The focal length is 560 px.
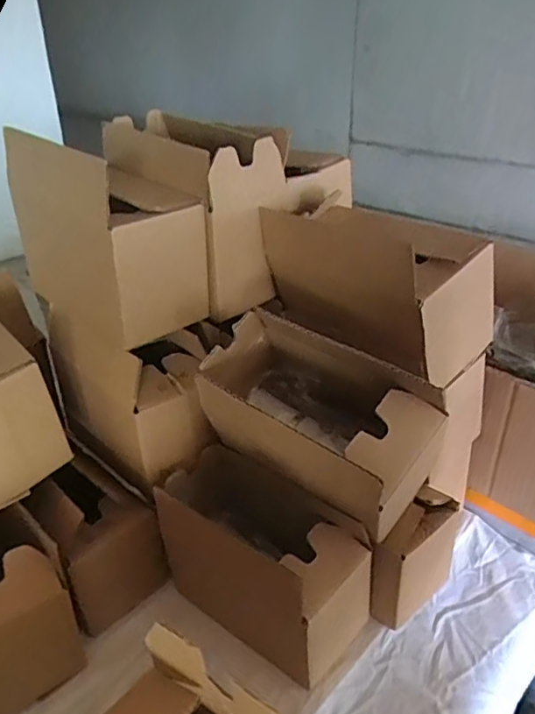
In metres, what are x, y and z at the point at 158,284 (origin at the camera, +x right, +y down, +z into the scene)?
(-0.093, -0.062, 0.476)

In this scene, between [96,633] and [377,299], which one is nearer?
[377,299]

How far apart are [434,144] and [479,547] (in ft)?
2.481

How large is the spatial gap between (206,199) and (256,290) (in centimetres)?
13.0

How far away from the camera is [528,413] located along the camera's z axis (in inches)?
21.45

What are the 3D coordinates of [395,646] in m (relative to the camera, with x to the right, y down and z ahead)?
(0.125, 0.283, 0.547)

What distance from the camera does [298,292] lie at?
541 mm

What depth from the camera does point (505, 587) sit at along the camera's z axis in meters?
0.610

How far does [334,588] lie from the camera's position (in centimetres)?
47.4

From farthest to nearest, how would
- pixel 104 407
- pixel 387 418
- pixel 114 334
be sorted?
pixel 104 407 > pixel 114 334 > pixel 387 418

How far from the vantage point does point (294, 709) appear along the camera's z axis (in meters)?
0.496

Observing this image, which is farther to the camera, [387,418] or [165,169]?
[165,169]

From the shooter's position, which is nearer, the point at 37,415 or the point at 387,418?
the point at 387,418

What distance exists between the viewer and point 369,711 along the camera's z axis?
50.0cm

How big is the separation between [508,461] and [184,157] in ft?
1.445

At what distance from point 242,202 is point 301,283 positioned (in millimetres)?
92

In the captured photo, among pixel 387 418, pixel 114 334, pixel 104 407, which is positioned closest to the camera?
pixel 387 418

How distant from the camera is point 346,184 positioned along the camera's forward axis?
0.570m

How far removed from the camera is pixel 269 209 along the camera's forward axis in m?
0.501

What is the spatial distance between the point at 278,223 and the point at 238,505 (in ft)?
0.922

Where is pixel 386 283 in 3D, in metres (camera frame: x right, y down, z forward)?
(0.094, -0.058, 0.443)

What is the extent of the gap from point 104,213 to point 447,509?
0.406m

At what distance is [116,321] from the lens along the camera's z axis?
475 mm
